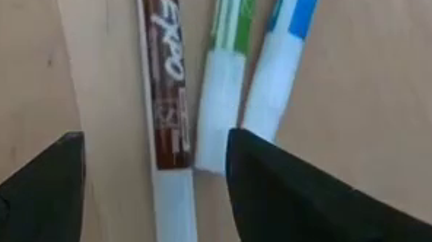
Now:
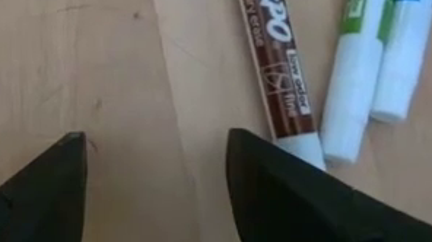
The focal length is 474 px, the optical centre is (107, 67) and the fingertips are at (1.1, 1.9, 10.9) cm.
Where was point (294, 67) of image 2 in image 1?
[182, 104]
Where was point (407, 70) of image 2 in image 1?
[281, 98]
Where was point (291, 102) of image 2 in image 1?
[177, 138]
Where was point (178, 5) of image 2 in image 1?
[90, 50]
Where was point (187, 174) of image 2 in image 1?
[96, 210]
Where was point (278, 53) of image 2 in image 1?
[171, 90]
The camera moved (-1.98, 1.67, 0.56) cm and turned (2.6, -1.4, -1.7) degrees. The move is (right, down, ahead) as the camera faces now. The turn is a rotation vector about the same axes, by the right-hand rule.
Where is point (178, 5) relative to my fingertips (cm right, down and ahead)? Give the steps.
Same point in image 1: (90, 50)
Lens distortion: small
Corrected for the turn = (90, 50) rotated by (-2.6, 1.4, 1.7) degrees = (102, 71)
Shift in x = 102 - 178 = -76 px
Pixels from centre = 102 - 107 = -5 px
Depth = (focal length × move right - pixels from centre × move ahead) / shift = (474 × (-1.98) - (-5) × 0.56) / (-76) = (-938.52 - (-2.8)) / (-76) = -935.72 / (-76) = 12.3 cm
Right of the camera = (x - centre x) × depth / focal length = (178 - 107) × 12.3 / 474 = 1.8 cm
Down from the camera = (y - centre y) × depth / focal length = (5 - 67) × 12.3 / 474 = -1.6 cm
Offset = (right, down, depth) - fingertips = (1.8, -1.6, 12.3) - (1.1, 1.9, 10.9) = (0.7, -3.5, 1.4) cm
Would the fingertips close on that exact spot? no
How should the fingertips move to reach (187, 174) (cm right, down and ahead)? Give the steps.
Same point in image 1: (96, 210)
Lens distortion: small
Corrected for the turn = (96, 210) rotated by (-2.6, 1.4, 1.7) degrees = (103, 234)
Shift in x = 103 - 187 = -84 px
Pixels from centre = 103 - 107 = -4 px
Depth = (focal length × move right - pixels from centre × move ahead) / shift = (474 × (-1.98) - (-4) × 0.56) / (-84) = (-938.52 - (-2.24)) / (-84) = -936.28 / (-84) = 11.1 cm
Right of the camera = (x - centre x) × depth / focal length = (187 - 107) × 11.1 / 474 = 1.9 cm
Down from the camera = (y - centre y) × depth / focal length = (174 - 67) × 11.1 / 474 = 2.5 cm
Offset = (right, down, depth) - fingertips = (1.9, 2.5, 11.1) - (1.1, 1.9, 10.9) = (0.8, 0.6, 0.2) cm
Would the fingertips close on that exact spot? yes
